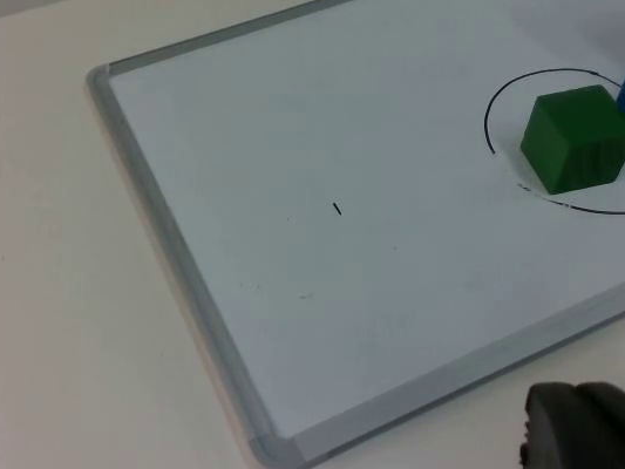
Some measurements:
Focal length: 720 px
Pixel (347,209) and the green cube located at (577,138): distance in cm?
About 15.9 centimetres.
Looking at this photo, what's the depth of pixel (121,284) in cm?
Around 47.5 centimetres.
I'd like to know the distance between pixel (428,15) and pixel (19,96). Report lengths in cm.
Best guess: 36.5 centimetres.
